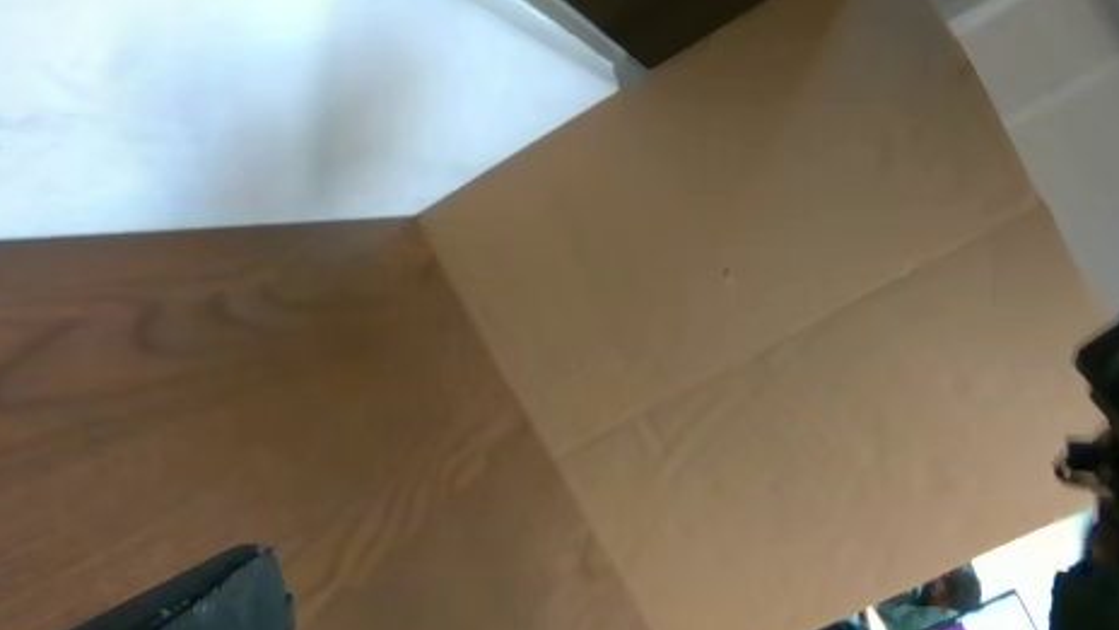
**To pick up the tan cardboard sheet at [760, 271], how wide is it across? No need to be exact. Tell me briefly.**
The tan cardboard sheet at [760, 271]: about 75 centimeters.

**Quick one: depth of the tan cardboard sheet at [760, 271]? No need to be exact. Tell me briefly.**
Somewhere near 108 centimeters.

